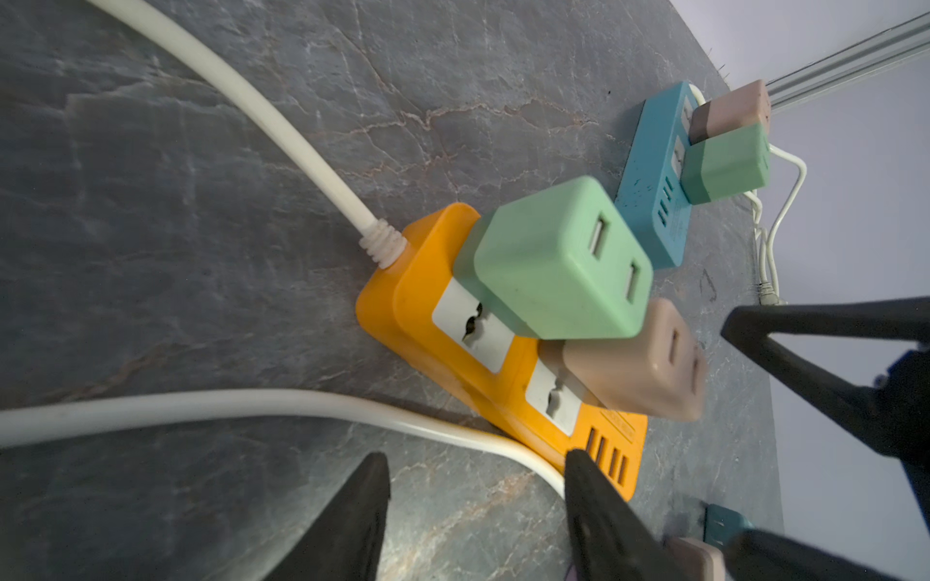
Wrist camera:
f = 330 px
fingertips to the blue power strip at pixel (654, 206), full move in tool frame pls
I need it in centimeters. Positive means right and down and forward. 12.1, -3.5, 14.8
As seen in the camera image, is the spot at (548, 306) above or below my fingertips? Above.
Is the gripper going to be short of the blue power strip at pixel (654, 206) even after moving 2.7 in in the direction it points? Yes.
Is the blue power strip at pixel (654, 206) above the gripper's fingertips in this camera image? Yes.
